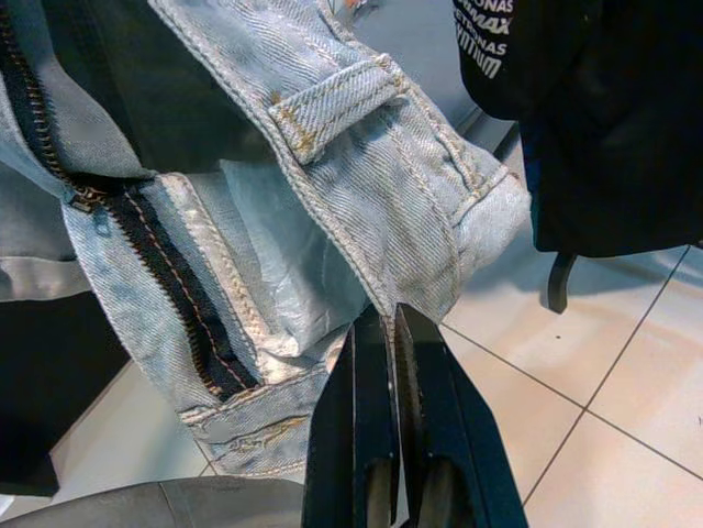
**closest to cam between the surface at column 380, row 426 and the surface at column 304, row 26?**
surface at column 380, row 426

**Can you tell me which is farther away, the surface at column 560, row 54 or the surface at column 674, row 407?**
surface at column 674, row 407

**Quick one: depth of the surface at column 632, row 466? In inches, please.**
25.5

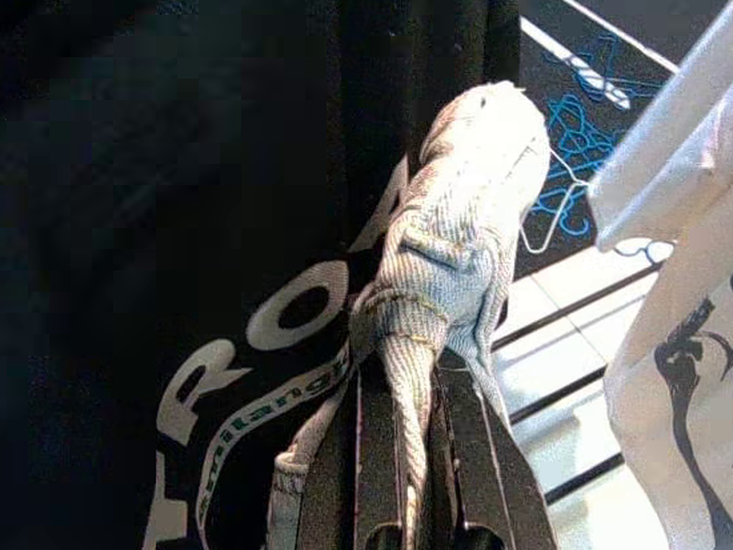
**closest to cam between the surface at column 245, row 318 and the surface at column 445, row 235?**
surface at column 445, row 235

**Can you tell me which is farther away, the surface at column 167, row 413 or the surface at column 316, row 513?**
surface at column 167, row 413

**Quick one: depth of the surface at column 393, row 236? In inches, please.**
3.8

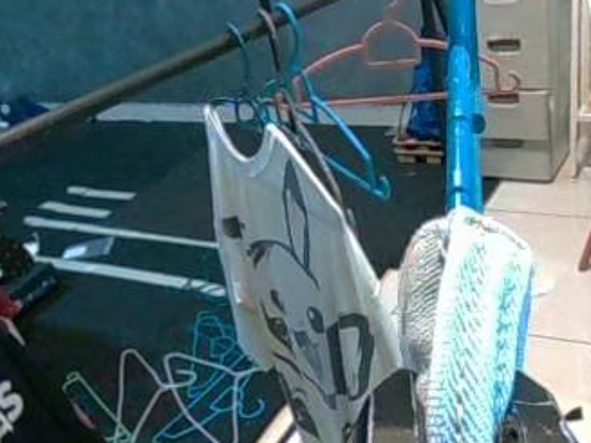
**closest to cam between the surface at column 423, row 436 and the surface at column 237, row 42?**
surface at column 423, row 436

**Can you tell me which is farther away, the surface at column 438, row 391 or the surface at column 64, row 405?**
surface at column 64, row 405

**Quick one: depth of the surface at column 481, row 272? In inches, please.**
3.7

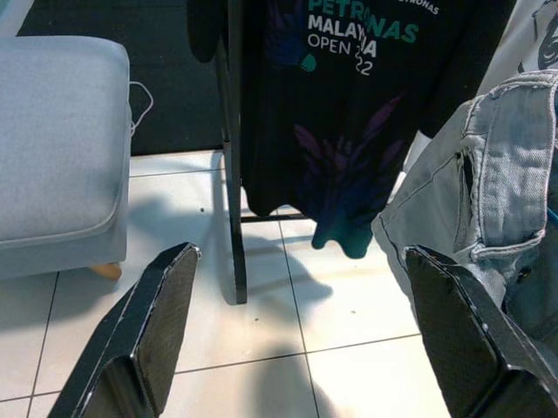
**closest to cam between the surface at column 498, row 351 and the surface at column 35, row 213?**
surface at column 498, row 351

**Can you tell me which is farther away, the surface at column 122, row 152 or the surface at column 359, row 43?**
surface at column 122, row 152

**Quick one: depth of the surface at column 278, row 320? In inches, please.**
32.4

